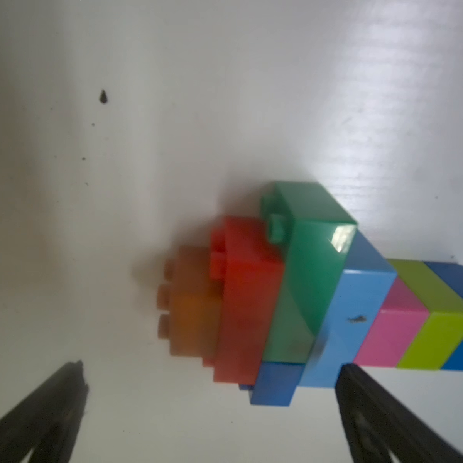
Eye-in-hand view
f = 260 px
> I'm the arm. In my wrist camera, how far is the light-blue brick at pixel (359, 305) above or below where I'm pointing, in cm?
Up 2.6 cm
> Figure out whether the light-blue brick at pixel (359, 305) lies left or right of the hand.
Right
